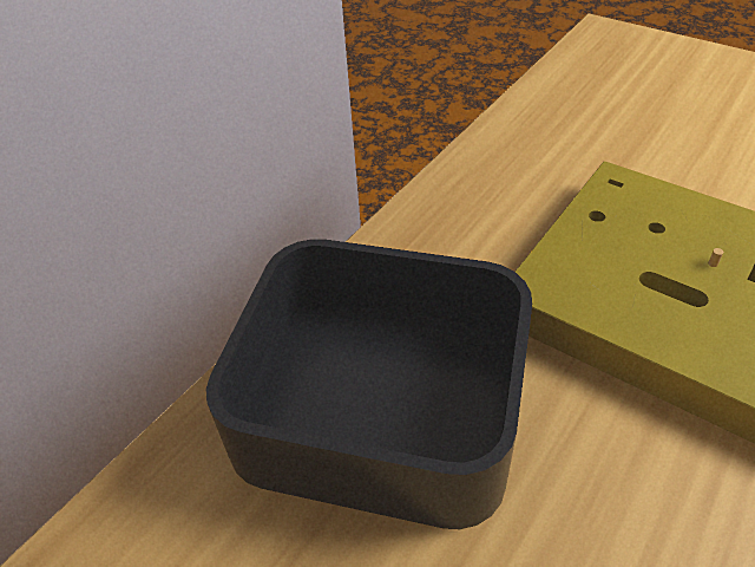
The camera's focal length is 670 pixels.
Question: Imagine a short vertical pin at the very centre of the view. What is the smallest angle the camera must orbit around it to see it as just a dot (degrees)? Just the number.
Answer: 44

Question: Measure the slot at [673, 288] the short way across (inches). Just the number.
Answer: 0.5

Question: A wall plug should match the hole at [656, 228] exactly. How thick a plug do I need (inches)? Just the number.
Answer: 0.4

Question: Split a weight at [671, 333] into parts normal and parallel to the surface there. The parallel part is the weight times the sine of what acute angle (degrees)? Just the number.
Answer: 0

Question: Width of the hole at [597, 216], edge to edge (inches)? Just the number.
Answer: 0.4

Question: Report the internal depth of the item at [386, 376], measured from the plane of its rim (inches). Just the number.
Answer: 1.7

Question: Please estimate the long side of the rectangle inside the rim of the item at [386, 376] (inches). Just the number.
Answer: 4.7

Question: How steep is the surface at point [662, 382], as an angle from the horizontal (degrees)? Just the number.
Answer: 90

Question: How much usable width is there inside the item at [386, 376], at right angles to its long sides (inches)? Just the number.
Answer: 4.2

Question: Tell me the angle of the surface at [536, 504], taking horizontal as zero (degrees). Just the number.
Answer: 0

